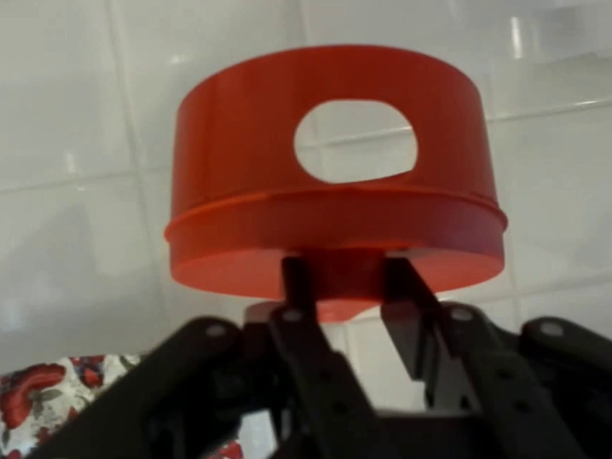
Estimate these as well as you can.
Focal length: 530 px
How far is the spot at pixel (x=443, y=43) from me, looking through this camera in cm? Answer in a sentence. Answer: The camera is 33.0 centimetres from the spot at pixel (x=443, y=43).
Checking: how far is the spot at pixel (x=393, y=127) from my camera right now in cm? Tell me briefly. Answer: Around 32.7 centimetres.
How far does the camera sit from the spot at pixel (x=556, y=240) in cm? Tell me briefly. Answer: About 35.7 centimetres.
